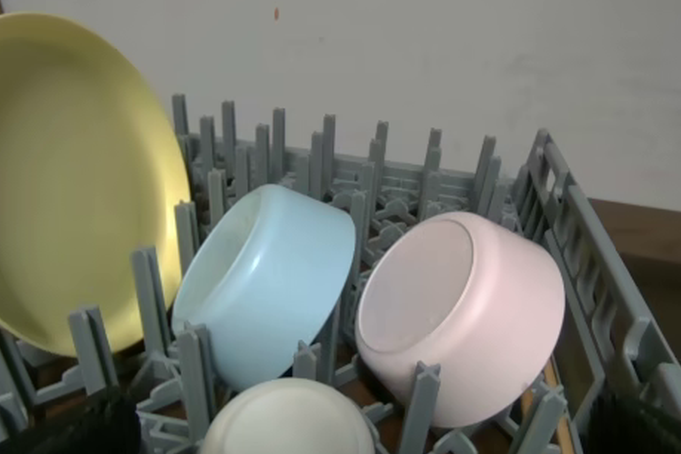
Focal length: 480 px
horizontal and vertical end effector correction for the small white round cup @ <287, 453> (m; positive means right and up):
(-0.02, -0.05)
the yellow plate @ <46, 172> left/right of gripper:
left
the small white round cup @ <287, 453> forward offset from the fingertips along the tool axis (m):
0.04
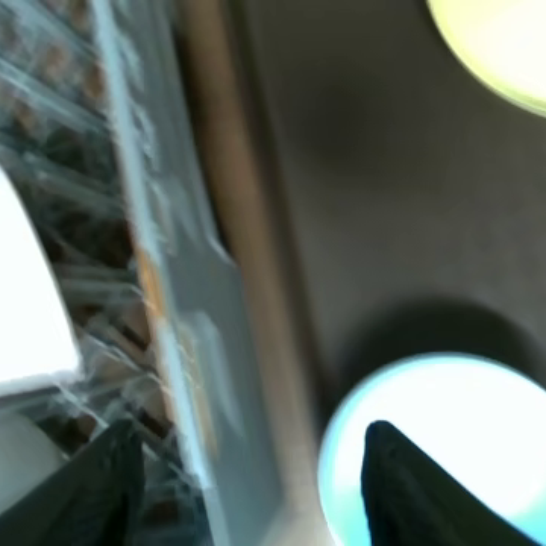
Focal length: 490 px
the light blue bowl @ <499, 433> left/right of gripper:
right
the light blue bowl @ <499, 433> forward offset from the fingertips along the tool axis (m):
0.11
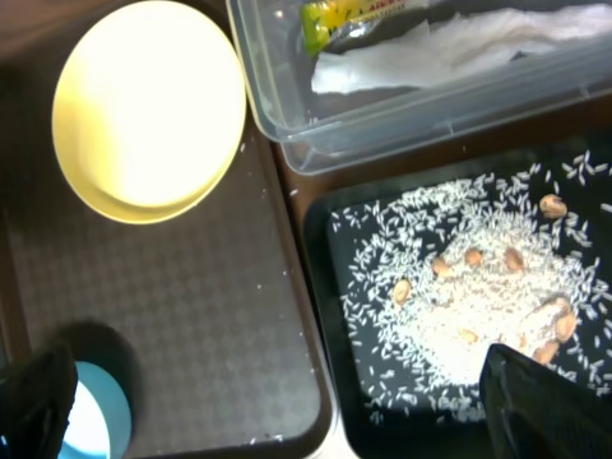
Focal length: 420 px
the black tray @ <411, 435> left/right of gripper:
right
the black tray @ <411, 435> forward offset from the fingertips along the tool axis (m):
0.14
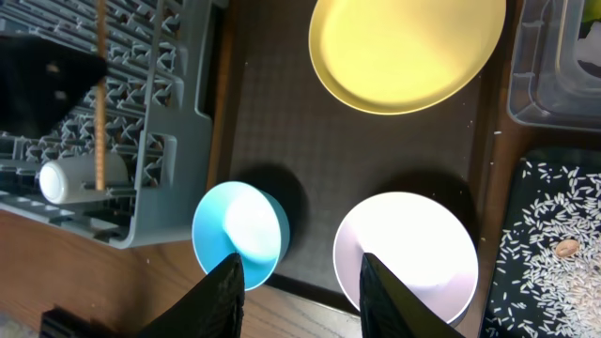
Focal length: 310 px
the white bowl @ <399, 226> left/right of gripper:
right
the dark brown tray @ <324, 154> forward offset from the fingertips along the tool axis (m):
0.25
